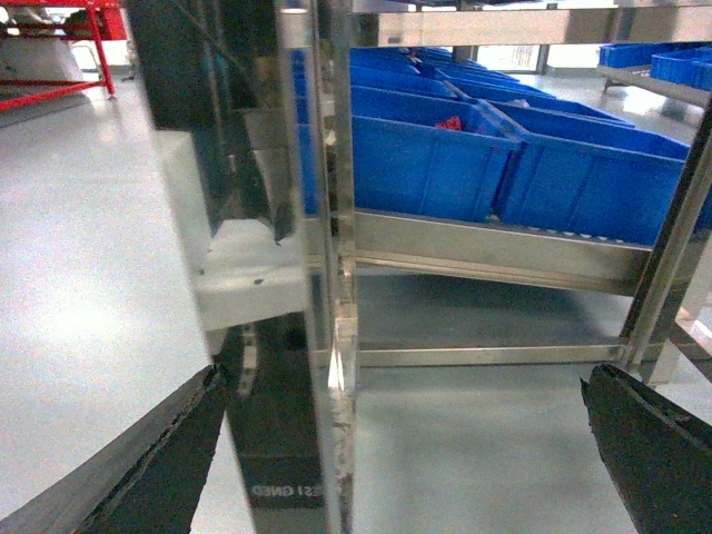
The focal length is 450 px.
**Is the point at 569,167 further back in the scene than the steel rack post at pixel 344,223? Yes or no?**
yes

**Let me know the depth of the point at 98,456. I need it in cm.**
Its depth is about 7.1 cm.

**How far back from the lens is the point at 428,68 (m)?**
It's about 1.851 m away.

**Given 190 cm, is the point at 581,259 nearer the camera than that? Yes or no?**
yes

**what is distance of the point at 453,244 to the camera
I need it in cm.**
It's 82.1 cm away.

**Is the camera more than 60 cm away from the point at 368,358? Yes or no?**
yes

